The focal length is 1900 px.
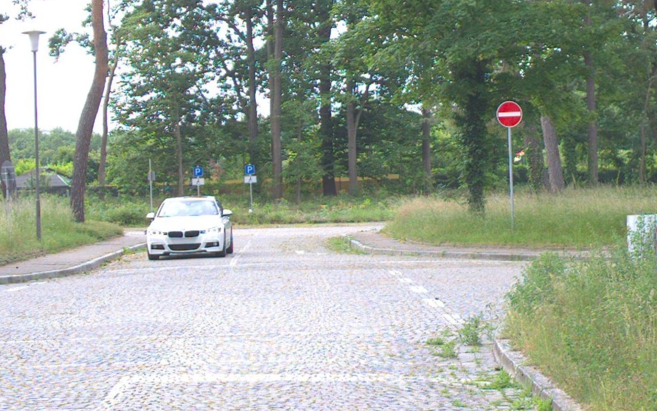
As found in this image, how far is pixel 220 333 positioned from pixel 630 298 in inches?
239

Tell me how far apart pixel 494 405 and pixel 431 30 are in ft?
122

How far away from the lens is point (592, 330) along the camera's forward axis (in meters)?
14.5

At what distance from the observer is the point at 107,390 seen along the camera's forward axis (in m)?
14.3

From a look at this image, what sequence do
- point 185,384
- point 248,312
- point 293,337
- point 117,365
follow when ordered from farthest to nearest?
point 248,312 → point 293,337 → point 117,365 → point 185,384

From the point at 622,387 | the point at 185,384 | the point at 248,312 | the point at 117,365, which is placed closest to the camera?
the point at 622,387

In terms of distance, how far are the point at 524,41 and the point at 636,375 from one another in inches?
1298

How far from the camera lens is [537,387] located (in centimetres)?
1403

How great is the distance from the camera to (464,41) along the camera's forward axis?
4624cm

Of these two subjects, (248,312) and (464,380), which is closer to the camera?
(464,380)

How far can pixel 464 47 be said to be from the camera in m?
45.8

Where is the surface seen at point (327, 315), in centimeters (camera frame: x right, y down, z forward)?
(-2, 126, 2190)

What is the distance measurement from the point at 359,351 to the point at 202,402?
4.06 m

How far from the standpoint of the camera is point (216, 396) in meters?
13.9

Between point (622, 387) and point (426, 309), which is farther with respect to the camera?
point (426, 309)

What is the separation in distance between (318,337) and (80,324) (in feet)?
12.7

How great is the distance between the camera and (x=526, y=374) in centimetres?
1502

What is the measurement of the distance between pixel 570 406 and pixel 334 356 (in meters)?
4.43

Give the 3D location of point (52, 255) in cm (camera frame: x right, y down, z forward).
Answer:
(-629, 114, 4334)

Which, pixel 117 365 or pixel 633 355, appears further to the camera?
pixel 117 365

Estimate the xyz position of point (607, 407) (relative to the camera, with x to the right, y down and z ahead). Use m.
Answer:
(1.78, 1.28, 12.13)

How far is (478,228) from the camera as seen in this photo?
4689 cm

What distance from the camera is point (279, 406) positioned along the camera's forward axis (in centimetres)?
1314
